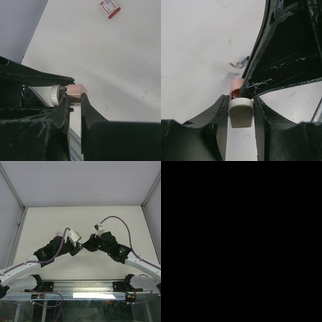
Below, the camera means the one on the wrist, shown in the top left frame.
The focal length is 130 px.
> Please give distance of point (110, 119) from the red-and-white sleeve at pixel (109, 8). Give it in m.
about 0.312 m
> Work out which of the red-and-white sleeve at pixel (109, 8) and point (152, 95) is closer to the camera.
point (152, 95)
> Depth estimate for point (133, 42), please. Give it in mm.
about 333 mm
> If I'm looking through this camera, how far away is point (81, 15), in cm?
about 45.6 cm
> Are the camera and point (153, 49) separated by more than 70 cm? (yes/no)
no
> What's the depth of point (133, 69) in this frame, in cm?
about 32.3 cm
